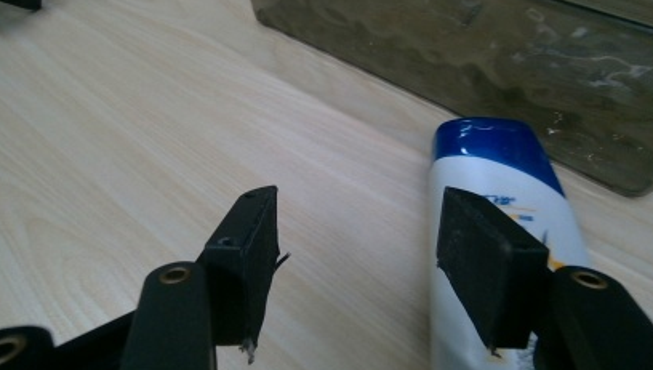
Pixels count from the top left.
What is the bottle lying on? The bottle is on a light wood-grain surface.
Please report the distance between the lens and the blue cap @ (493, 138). 14.7 cm.
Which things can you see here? A bottle, black gripper fingers, a translucent brownish object, a wood-grain surface
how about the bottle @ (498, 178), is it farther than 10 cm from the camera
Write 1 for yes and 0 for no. 1
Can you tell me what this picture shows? A black two-fingered gripper is held over a pale wood-grain surface, with a white and blue bottle under its right finger and a translucent brownish object behind.
